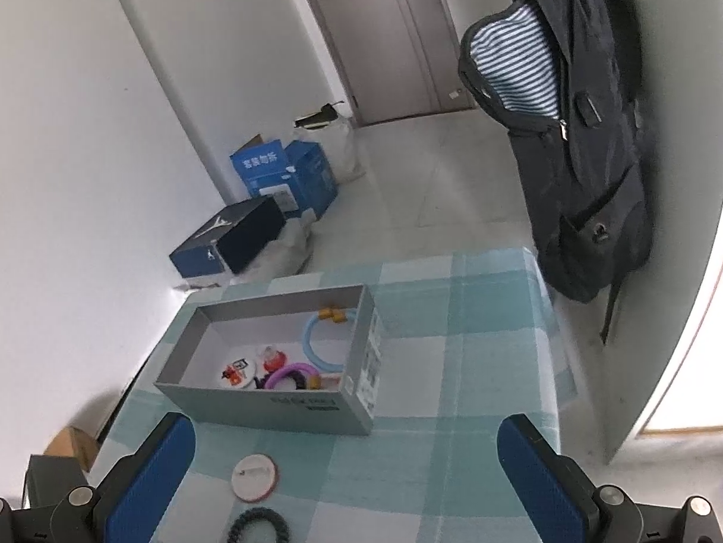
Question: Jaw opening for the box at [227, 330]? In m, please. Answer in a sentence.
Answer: A gripper closing on the box at [227, 330] needs an opening of about 0.114 m.

